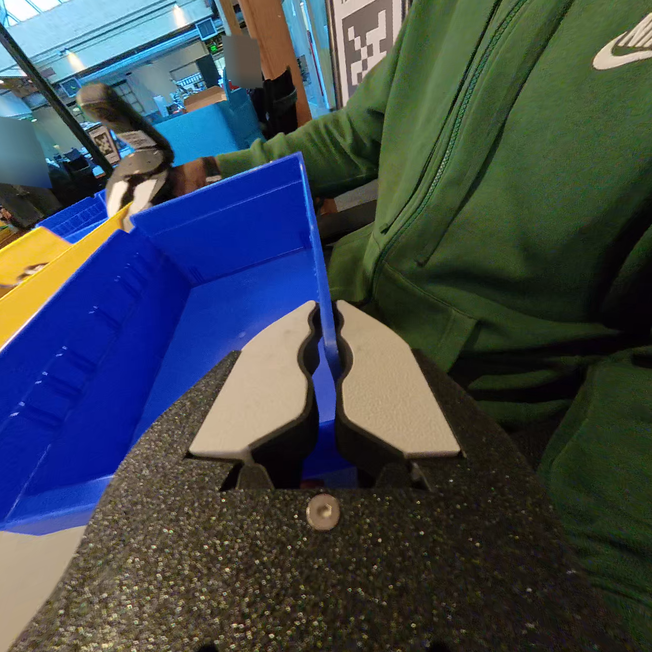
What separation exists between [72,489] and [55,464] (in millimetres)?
44

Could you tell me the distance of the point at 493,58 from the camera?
21.5 centimetres

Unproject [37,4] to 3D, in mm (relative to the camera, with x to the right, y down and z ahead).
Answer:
(-4319, -4807, 4091)

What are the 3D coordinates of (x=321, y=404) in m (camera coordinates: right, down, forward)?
(-0.004, 0.056, 0.196)

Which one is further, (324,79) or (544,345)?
(324,79)

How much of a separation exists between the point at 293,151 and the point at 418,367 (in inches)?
19.46

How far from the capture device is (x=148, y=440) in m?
0.066

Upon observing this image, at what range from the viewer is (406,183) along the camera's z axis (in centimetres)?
31.3

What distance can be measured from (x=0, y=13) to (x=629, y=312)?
7.567 m

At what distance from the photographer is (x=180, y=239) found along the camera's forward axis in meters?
0.333

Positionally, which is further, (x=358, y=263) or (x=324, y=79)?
(x=324, y=79)

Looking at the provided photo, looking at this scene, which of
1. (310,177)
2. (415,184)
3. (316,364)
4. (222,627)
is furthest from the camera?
(310,177)

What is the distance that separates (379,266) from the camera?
34.4cm

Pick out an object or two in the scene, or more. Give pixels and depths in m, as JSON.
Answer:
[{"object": "green hoodie", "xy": [494, 211], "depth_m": 0.237}, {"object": "empty blue bin", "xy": [225, 317], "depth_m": 0.305}]

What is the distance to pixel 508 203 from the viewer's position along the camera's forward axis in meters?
0.228

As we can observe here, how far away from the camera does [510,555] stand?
44 mm

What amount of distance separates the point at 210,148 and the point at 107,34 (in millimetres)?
6380

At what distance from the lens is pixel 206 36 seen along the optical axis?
4.873m
